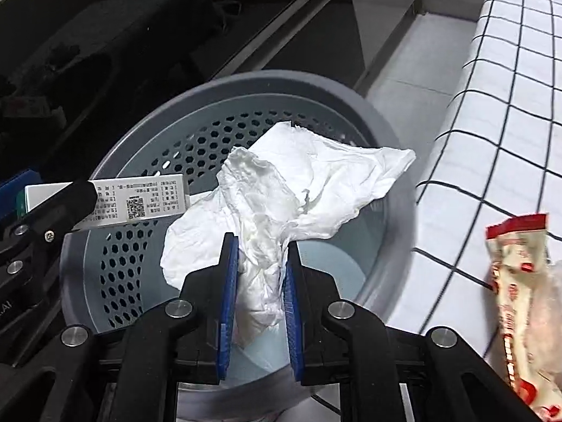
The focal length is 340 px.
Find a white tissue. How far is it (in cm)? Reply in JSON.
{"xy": [299, 184], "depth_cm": 13.8}
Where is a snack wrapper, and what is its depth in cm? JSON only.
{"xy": [516, 243], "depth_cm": 12.4}
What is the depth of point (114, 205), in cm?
17.3
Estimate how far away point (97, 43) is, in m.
0.305
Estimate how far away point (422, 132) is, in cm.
73.4
